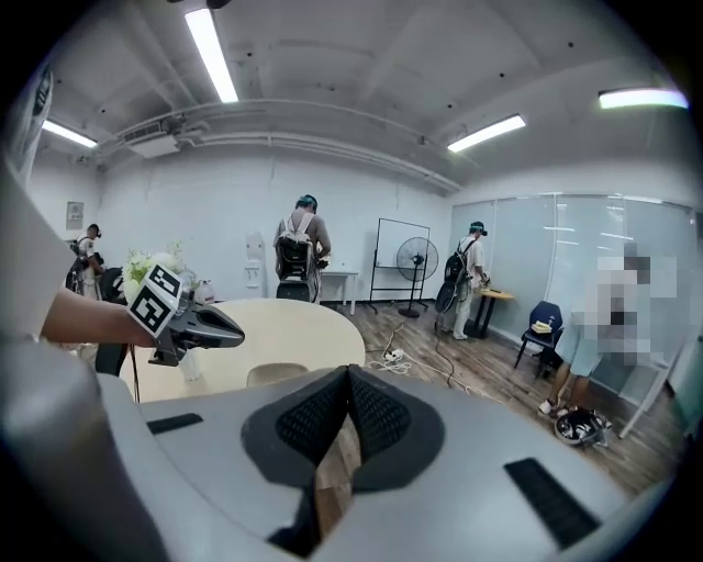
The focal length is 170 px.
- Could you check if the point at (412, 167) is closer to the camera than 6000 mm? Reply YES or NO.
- YES
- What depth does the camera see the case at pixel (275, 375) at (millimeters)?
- 390 mm
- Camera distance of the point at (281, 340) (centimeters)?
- 65.1 cm
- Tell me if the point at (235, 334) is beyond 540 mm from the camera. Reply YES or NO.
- NO
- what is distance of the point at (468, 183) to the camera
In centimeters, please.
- 277.3 cm
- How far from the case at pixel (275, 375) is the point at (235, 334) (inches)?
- 8.3 in
